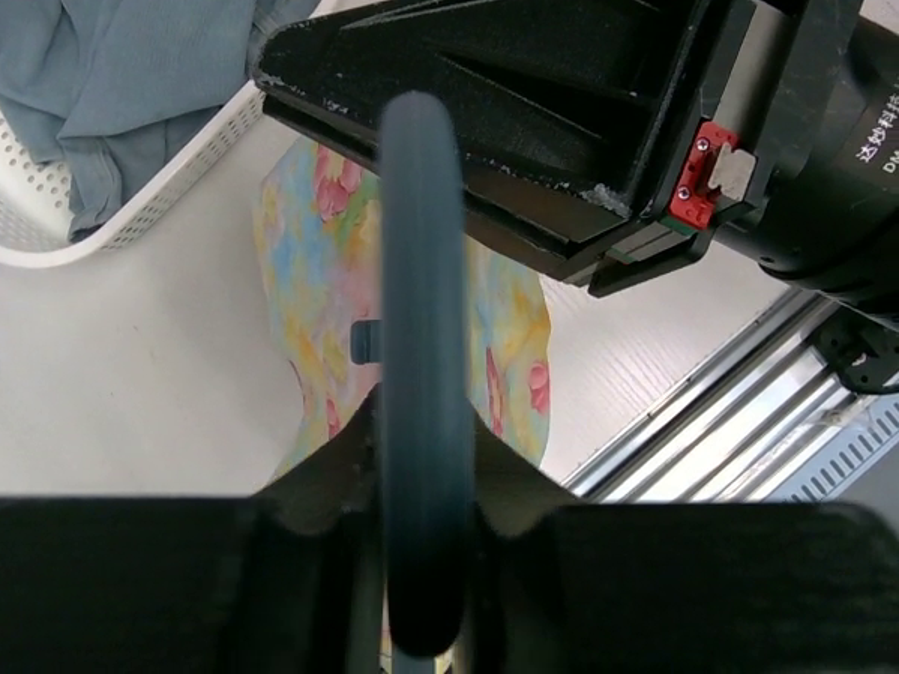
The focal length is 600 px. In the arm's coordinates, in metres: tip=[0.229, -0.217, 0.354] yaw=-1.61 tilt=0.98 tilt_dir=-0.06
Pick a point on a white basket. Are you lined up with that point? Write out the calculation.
White basket: pixel (12, 224)
Spot straight below the gripper: (413, 386)
Error right in the picture ≈ -0.304 m
Error up in the picture ≈ 0.121 m
Picture right, in the arm's axes = (cos(yaw), sin(yaw)) = (cos(-1.61), sin(-1.61)) = (-0.039, -0.999)
Picture up, in the arm's axes = (-sin(yaw), cos(yaw)) = (0.999, -0.039)
Move = error right × picture right + error up × picture up = -0.304 × (-0.039, -0.999) + 0.121 × (0.999, -0.039) = (0.133, 0.299) m
Goal = tip + move = (0.229, -0.217) + (0.133, 0.299) = (0.362, 0.082) m
Length of the move = √(0.133² + 0.299²) = 0.327 m
Lined up (within 0.02 m)? 0.327 ≥ 0.02, so no
